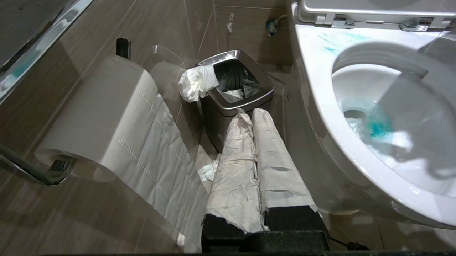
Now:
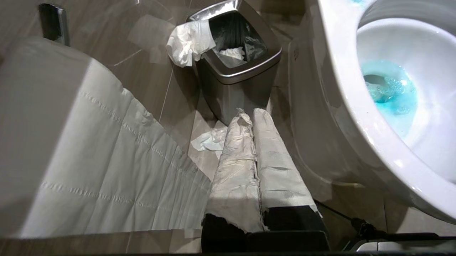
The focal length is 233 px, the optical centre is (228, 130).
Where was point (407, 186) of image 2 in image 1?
[379, 188]
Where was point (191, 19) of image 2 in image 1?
[198, 64]
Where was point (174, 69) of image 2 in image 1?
[183, 104]
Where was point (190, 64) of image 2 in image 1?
[196, 99]
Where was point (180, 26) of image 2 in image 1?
[190, 70]
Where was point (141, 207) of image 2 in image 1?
[159, 190]
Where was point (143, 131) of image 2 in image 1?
[166, 128]
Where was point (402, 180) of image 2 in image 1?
[374, 183]
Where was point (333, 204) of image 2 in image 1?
[331, 233]
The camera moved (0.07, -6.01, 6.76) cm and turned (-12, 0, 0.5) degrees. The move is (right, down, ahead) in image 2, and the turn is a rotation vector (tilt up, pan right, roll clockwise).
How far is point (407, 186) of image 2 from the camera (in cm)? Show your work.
In image 1: (379, 188)
Lens distortion: small
With the camera's turn undone = (379, 188) rotated by (12, 0, -0.5) degrees = (375, 137)
Disparity in y = 137 - 186 = -49 px
Pixels from centre = 137 - 130 = 7 px
Depth = (focal length · move down - pixels from centre · move ahead) / disparity = (233 · (-6.01) - 7 · 6.76) / (-49) = (-1400.33 - 47.32) / (-49) = -1447.65 / (-49) = 29.5 cm
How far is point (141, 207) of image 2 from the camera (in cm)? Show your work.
In image 1: (159, 190)
Lens distortion: small
With the camera's turn undone = (159, 190) rotated by (12, 0, -0.5) degrees = (161, 141)
Disparity in y = 141 - 207 = -66 px
Pixels from centre = 141 - 130 = 11 px
Depth = (focal length · move down - pixels from centre · move ahead) / disparity = (233 · (-6.01) - 11 · 6.76) / (-66) = (-1400.33 - 74.36) / (-66) = -1474.69 / (-66) = 22.3 cm
